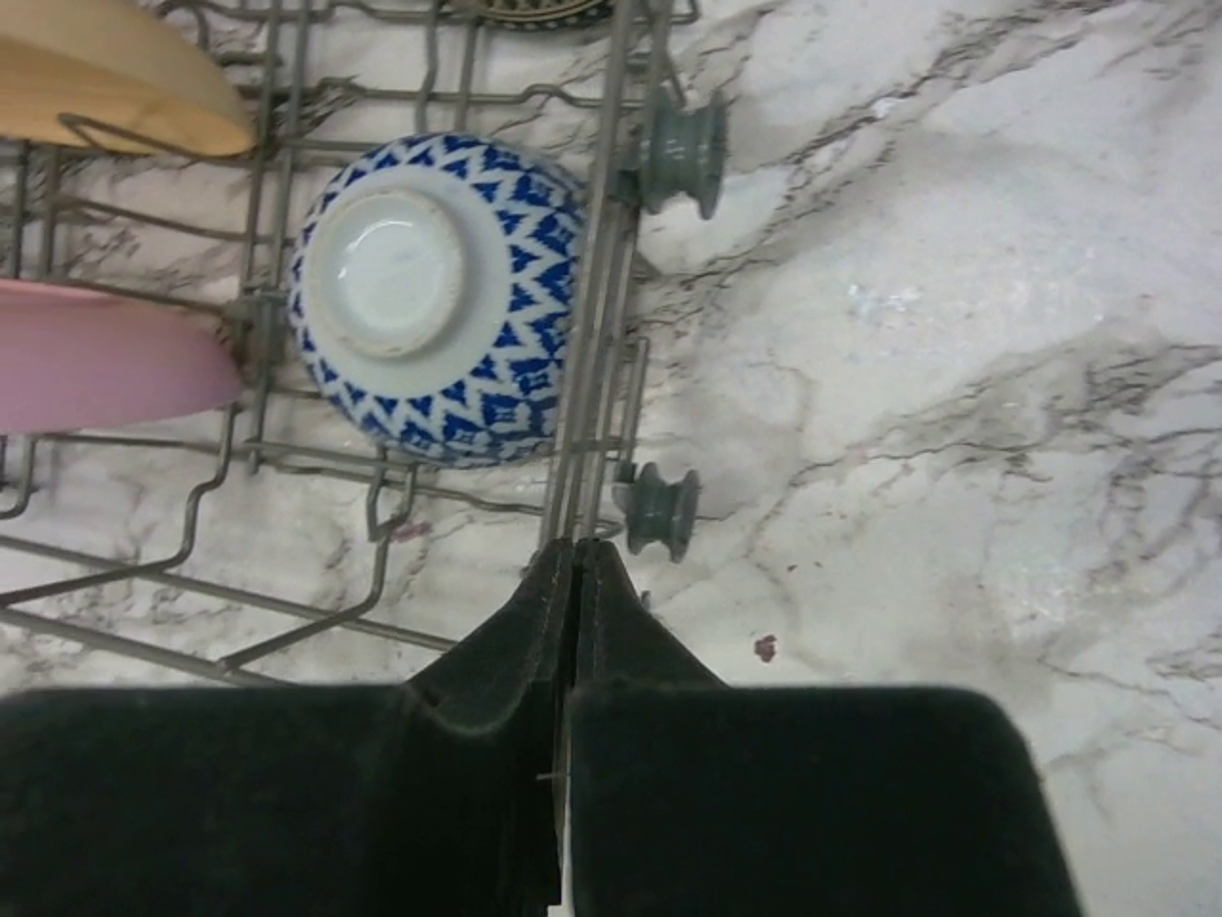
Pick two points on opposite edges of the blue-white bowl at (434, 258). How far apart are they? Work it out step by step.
Real size: about 9.9 cm
Edges: (408, 451), (453, 135)
Size in pixels = sqrt((453 - 408)^2 + (451 - 135)^2) = 319 px
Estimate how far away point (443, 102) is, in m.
0.279
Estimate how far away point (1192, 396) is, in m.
0.230
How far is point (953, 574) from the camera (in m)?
0.249
